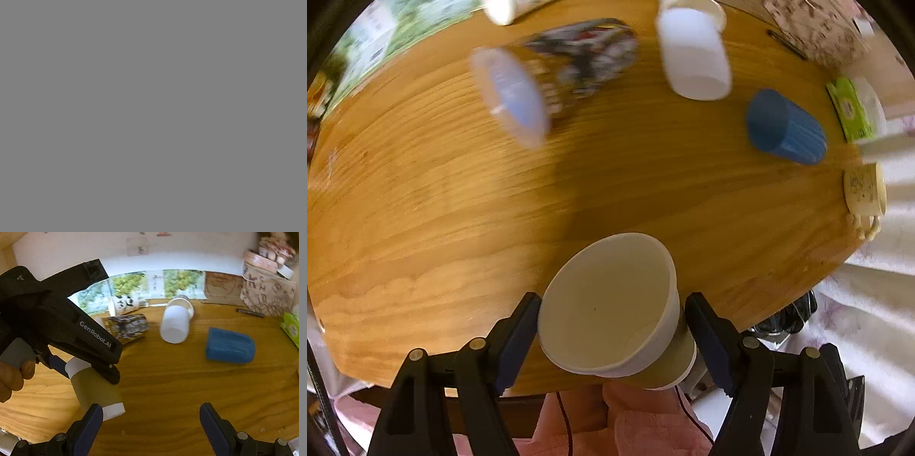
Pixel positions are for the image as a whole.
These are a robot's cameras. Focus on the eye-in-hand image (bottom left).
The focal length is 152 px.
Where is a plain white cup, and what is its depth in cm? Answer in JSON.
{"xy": [175, 325], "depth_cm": 31.0}
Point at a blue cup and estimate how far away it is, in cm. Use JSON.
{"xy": [229, 346], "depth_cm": 25.8}
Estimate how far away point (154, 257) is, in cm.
42.4
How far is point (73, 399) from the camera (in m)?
0.266
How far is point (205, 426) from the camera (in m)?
0.101
